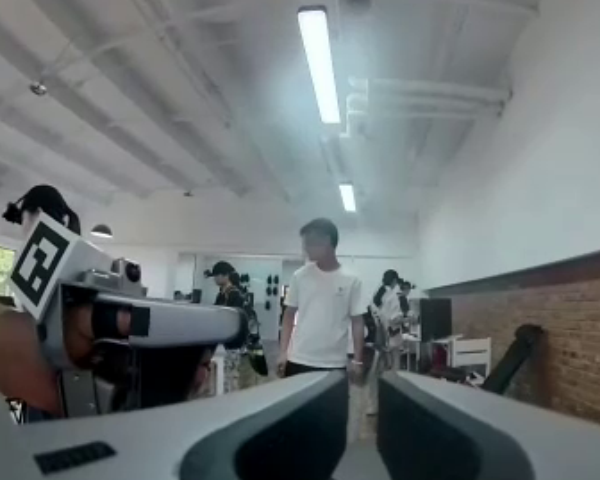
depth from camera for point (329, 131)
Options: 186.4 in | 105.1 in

105.1 in

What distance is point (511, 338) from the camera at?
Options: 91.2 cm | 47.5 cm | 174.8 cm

174.8 cm

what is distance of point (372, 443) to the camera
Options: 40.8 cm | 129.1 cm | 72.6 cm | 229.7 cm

72.6 cm

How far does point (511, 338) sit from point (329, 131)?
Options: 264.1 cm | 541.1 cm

264.1 cm

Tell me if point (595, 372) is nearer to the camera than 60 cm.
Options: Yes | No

No

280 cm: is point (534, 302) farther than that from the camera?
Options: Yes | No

No

